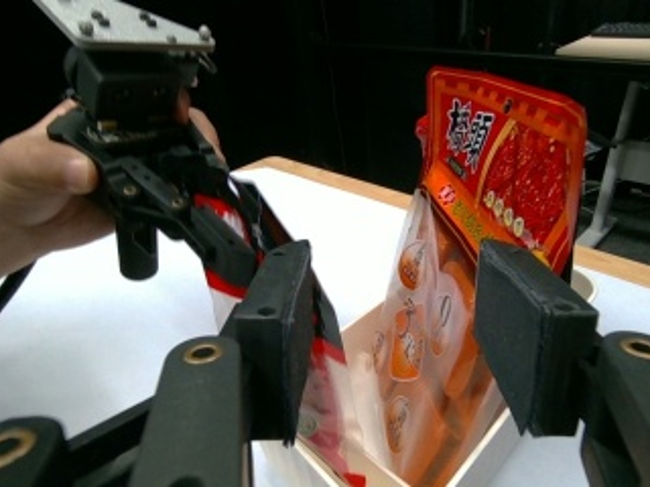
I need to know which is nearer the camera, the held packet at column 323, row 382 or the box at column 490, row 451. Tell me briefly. Should be the held packet.
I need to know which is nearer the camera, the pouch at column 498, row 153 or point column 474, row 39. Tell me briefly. Should be the pouch at column 498, row 153.
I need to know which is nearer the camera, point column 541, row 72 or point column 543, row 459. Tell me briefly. Should be point column 543, row 459.
